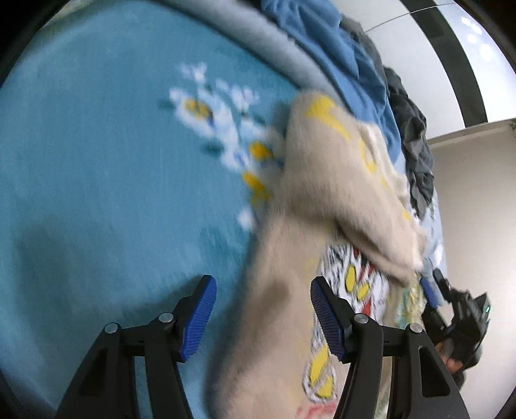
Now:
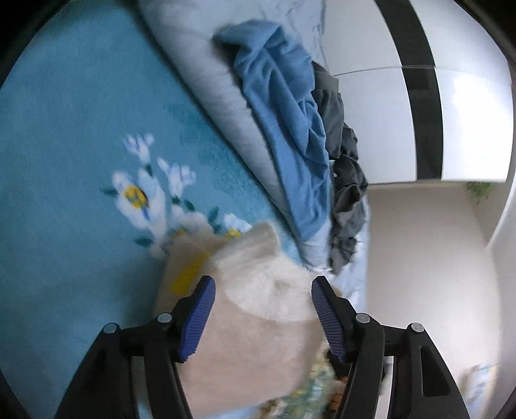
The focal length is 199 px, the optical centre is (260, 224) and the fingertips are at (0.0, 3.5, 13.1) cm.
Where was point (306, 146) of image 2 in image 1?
[358, 71]
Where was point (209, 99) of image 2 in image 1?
[252, 36]
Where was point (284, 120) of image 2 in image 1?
[328, 49]
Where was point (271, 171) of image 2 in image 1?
[334, 94]
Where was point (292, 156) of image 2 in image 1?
[349, 82]
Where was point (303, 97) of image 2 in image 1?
[336, 28]
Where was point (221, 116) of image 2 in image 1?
[268, 49]
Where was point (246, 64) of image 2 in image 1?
[273, 4]
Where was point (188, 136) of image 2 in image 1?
[241, 67]
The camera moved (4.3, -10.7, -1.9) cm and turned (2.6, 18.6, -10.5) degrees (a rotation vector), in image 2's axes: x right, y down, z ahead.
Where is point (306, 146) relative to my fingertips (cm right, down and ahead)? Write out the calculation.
Match in image 1: (358, 71)
Lens distortion: too large to triangulate
Estimated depth ≈ 30.3 cm
Right of the camera ≈ 7.6 cm
Down from the camera ≈ -12.8 cm
From the fingertips = (right, down, depth) − fingertips = (7.6, -12.8, 30.3) − (0.0, 3.5, 13.1) = (7.6, -16.3, 17.2) cm
If I closed now, would that point be between the fingertips? no
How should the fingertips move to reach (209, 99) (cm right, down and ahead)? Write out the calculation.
Match in image 1: (252, 36)
Lens distortion: too large to triangulate
Estimated depth ≈ 20.3 cm
Right of the camera ≈ -6.3 cm
Down from the camera ≈ -15.4 cm
From the fingertips = (right, down, depth) − fingertips = (-6.3, -15.4, 20.3) − (0.0, 3.5, 13.1) = (-6.3, -18.9, 7.2) cm
If I closed now, would that point be between the fingertips? no
